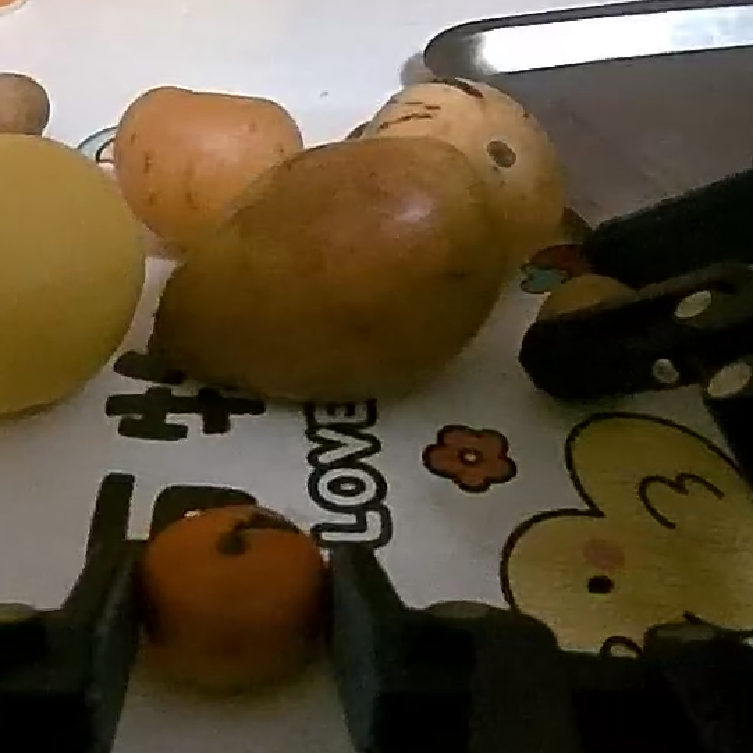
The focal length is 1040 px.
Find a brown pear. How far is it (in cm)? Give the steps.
Position in the image: (357, 267)
Endpoints: (176, 270), (508, 270)
Span in pixels = 508 - 176 = 332 px
True span ≈ 6.6 cm
Distance = focal length * true span / span in pixels = 1040 * 6.6 / 332 = 20.7 cm
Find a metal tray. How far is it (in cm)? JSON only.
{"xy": [657, 98], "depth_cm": 34.1}
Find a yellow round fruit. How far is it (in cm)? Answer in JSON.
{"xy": [9, 255], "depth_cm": 19.1}
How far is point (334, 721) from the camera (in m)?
0.15
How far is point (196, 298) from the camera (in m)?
0.20
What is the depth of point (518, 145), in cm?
23.8
